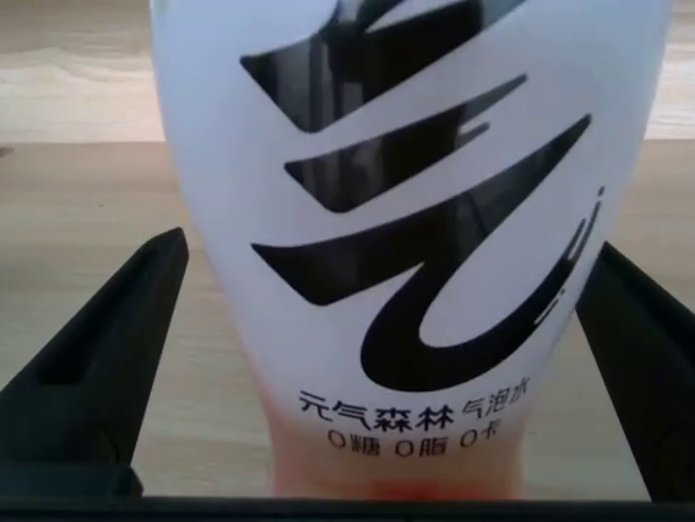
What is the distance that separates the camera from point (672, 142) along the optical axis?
41.4 centimetres

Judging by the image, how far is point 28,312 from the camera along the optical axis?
266mm

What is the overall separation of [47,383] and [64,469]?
19mm

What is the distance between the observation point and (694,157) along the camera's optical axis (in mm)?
387

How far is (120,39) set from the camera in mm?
456

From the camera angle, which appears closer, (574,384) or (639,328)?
(639,328)

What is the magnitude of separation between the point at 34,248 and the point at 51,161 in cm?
19.9

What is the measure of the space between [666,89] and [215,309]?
0.404 metres

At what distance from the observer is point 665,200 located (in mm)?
332

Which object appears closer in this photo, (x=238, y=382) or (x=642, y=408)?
(x=642, y=408)

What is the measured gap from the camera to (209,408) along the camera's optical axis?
0.201 meters

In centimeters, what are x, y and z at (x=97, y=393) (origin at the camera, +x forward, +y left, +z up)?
(7.3, 4.0, -2.1)

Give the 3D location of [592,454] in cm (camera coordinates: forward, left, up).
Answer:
(17.6, -9.1, -7.2)

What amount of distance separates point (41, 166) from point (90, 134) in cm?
6.9

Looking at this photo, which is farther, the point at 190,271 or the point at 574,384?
the point at 190,271

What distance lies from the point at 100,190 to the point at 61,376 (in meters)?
0.386

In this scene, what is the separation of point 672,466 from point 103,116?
22.31 inches

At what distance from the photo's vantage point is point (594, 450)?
0.581 ft

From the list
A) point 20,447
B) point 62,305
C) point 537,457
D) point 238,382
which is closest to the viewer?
point 20,447

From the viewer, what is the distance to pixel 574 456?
17.5 cm

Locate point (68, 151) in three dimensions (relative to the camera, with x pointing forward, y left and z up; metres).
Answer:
(0.505, 0.306, 0.120)

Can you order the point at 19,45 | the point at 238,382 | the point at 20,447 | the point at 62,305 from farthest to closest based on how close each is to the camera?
1. the point at 19,45
2. the point at 62,305
3. the point at 238,382
4. the point at 20,447

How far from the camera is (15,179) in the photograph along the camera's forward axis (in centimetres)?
44.6
